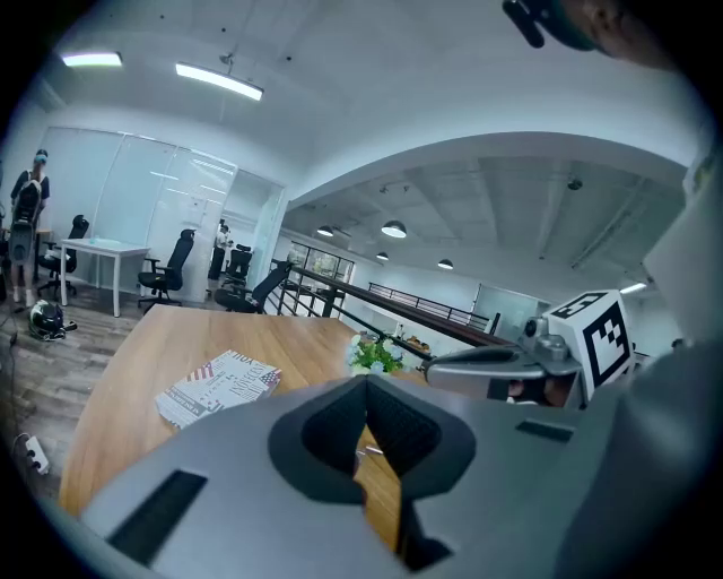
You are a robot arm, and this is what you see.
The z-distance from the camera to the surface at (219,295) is 1.66 m.
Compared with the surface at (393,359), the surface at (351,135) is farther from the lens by 1.34 m.
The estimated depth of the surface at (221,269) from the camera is 3.71 m.
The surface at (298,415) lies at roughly 0.06 m from the camera.
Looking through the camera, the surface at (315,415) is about 0.06 m away.
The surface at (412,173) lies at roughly 2.75 m from the camera.
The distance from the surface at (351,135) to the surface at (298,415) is 2.70 m.
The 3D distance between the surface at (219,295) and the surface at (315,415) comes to 2.27 m.
